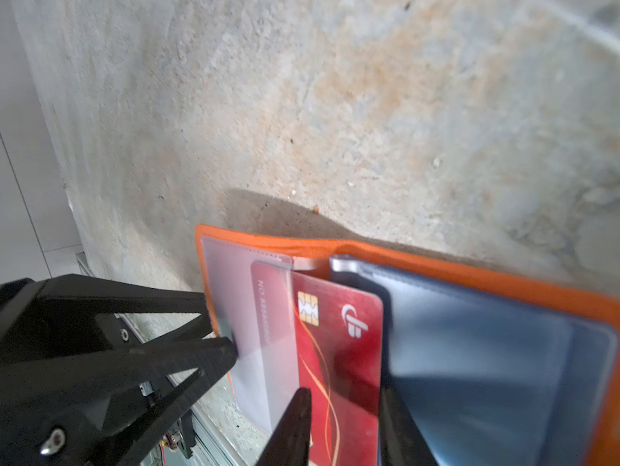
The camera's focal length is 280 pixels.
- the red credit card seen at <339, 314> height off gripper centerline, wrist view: up by 2.9 centimeters
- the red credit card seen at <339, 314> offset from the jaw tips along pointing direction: 0.8 centimeters
